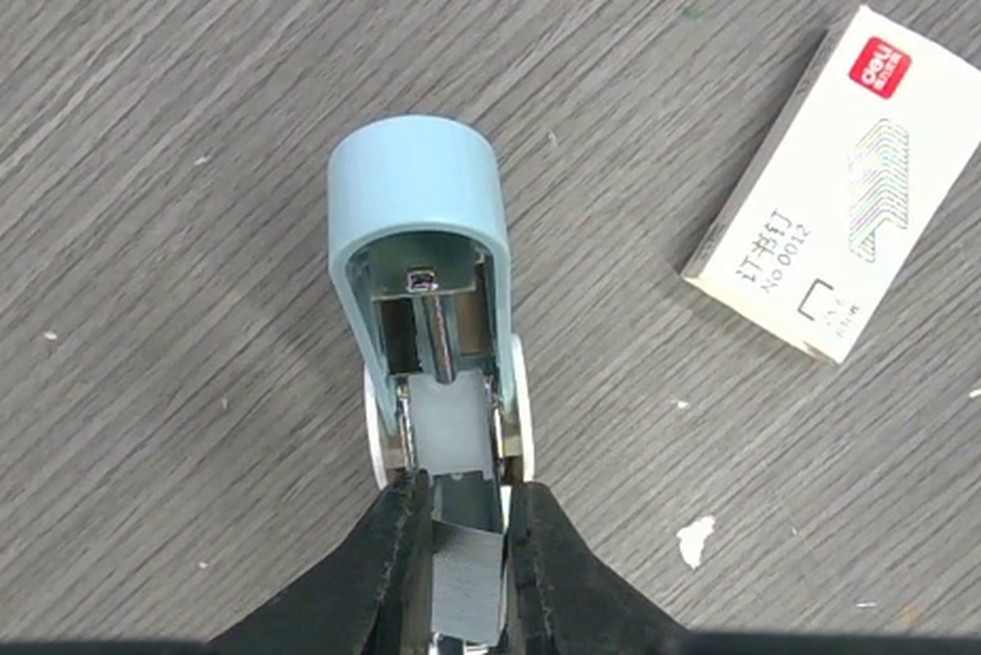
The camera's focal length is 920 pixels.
<question>need width of the small white box seen at <888, 111>
A) 3.1 cm
B) 6.0 cm
C) 1.6 cm</question>
<answer>A</answer>
<question>Tell me how far into the scene the small white box seen at <888, 111> sits, measured from the camera.
A) 15.4 cm
B) 8.9 cm</question>
<answer>A</answer>
<question>how long is the thing, the small white box seen at <888, 111>
A) 5.5 cm
B) 8.2 cm</question>
<answer>A</answer>
